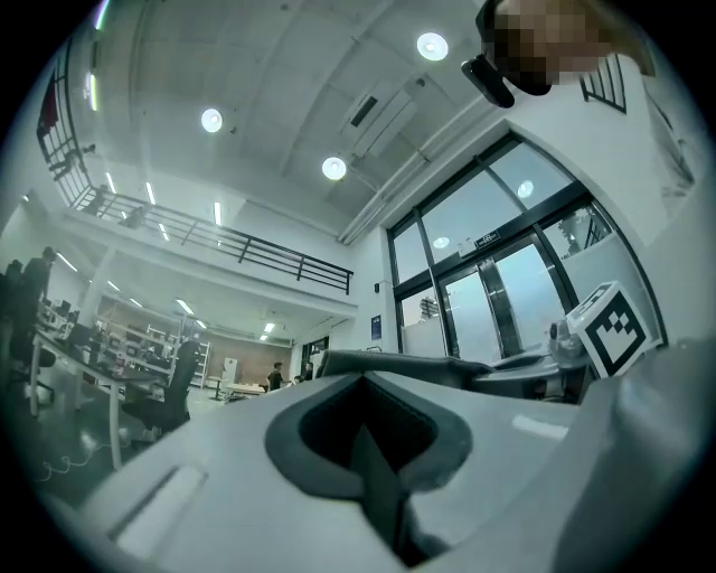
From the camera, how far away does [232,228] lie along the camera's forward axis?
303.6cm

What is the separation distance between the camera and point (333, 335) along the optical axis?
4379 mm

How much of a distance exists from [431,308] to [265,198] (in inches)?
172.20

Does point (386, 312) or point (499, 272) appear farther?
point (386, 312)

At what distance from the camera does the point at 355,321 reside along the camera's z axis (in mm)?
3702

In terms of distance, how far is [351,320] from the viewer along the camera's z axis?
3815mm

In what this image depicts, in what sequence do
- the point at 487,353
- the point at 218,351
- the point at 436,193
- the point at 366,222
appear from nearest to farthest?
1. the point at 487,353
2. the point at 436,193
3. the point at 366,222
4. the point at 218,351

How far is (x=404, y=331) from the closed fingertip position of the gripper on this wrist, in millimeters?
2979

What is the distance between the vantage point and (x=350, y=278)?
4381 millimetres

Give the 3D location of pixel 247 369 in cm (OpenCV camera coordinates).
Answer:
(-415.8, 311.5, 527.4)

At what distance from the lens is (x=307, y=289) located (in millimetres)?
3219

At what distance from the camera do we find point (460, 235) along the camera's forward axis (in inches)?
93.23

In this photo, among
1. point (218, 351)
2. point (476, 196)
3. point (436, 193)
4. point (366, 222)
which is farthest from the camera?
point (218, 351)

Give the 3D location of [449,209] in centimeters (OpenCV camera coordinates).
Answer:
(161.8, -138.4, 265.3)

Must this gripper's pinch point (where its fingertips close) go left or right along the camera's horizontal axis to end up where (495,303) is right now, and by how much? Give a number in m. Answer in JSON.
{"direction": "right", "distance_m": 1.658}

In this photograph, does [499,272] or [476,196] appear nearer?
[499,272]

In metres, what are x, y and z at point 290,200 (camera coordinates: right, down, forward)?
(-1.787, -2.253, 3.944)

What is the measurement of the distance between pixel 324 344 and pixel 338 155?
17.530 ft

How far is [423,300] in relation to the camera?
9.003ft

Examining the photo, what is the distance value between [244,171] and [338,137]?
254.2cm

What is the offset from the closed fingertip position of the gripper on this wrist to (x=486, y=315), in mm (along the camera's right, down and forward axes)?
(1580, 298, 1687)

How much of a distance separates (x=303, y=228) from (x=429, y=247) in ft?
10.066

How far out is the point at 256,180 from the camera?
350.4cm

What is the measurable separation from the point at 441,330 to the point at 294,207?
4280mm

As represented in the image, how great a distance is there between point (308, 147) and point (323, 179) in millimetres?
937

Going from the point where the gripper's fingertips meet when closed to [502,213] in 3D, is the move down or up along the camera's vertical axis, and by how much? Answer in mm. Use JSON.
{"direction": "up", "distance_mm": 1083}

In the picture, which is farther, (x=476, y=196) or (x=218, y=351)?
(x=218, y=351)
